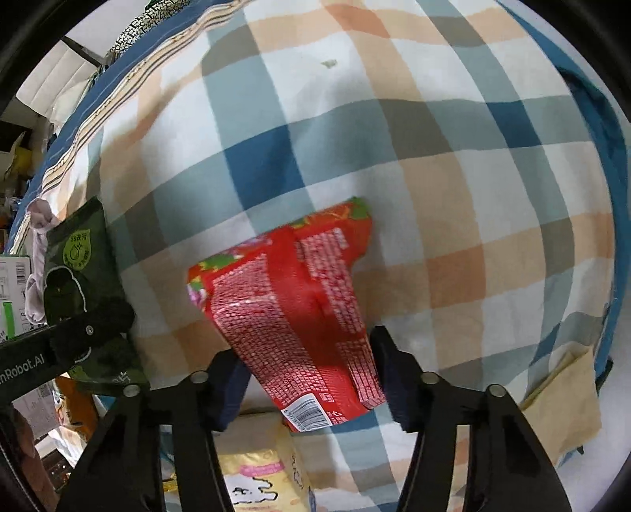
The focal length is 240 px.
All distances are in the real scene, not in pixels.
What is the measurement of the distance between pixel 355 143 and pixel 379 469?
20.7cm

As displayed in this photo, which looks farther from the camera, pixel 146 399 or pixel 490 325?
pixel 490 325

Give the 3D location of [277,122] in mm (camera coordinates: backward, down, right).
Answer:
(-94, -65, -16)

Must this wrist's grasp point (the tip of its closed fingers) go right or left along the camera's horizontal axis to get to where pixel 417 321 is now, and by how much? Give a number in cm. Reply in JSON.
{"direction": "right", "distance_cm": 4.8}

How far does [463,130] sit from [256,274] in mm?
114

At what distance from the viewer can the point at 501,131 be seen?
0.269ft

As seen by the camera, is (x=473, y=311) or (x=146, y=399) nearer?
(x=146, y=399)

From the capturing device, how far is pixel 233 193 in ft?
0.335

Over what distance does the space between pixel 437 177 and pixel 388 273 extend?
0.162ft

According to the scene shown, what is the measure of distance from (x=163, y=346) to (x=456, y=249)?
16.8 cm

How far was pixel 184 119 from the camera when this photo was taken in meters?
0.098

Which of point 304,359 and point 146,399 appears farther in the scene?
point 304,359

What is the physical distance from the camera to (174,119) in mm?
98

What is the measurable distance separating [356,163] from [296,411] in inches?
4.68

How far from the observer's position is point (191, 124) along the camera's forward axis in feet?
0.320

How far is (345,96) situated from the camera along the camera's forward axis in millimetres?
88

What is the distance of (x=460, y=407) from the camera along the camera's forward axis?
6.1 centimetres

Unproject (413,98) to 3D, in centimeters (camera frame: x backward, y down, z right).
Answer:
(-8.5, -7.8, 4.6)

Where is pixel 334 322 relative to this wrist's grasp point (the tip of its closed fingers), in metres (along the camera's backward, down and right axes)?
(0.041, -0.016, 0.007)

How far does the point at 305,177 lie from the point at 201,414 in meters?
0.098

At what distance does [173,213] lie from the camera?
0.349ft

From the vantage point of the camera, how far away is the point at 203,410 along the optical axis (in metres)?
0.063

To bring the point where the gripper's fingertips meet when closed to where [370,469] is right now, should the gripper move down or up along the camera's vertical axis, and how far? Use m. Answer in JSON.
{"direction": "down", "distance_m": 0.112}

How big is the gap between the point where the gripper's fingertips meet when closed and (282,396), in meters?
0.040

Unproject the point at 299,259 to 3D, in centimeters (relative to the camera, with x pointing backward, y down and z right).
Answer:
(-8.5, -0.3, -0.5)
